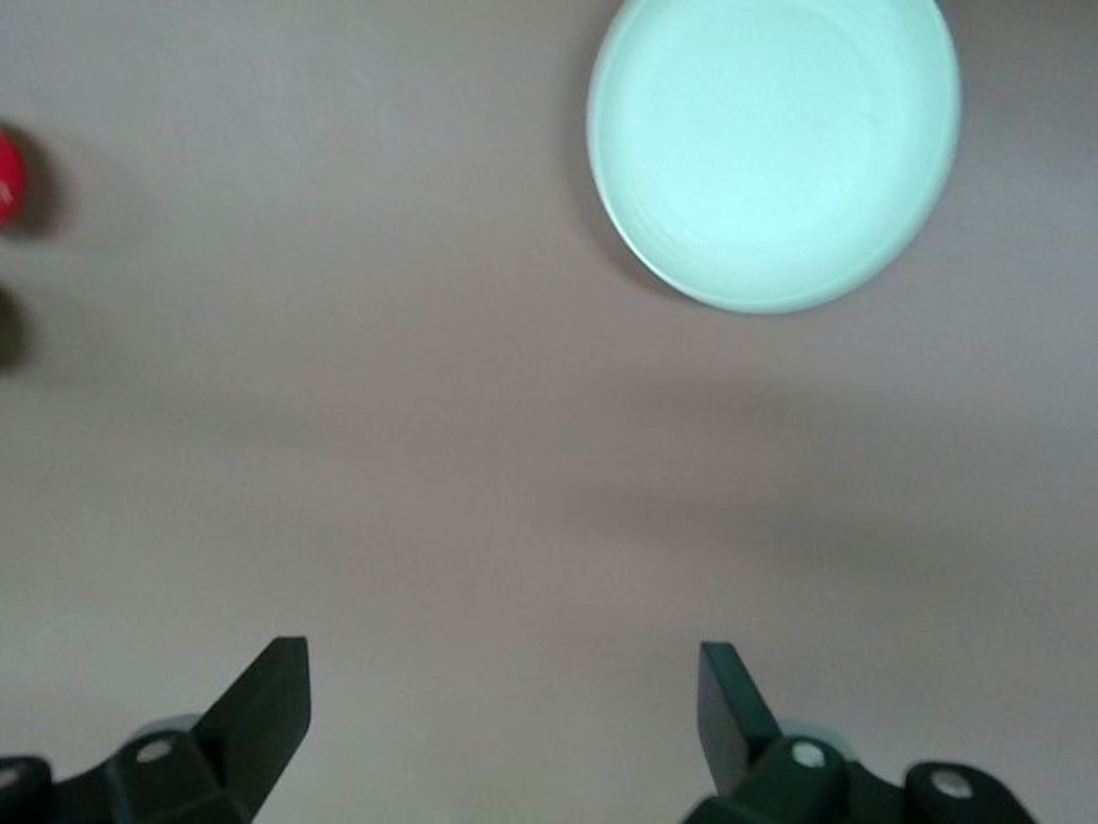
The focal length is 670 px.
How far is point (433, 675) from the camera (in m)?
0.56
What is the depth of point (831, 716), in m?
0.56
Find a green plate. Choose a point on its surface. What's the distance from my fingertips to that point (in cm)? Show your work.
Where the fingertips would meet: at (509, 656), depth ≈ 16.4 cm
Green plate: at (772, 146), depth ≈ 43.3 cm
Ahead = object depth - fingertip depth = 43.3 - 16.4 = 26.9 cm
Right of the fingertips ≈ 15.5 cm
Down from the fingertips ≈ -23.6 cm
Distance = √(ahead² + right² + down²) = √(26.9² + 15.5² + (-23.6)²) = 39.0 cm
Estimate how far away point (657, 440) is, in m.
0.49
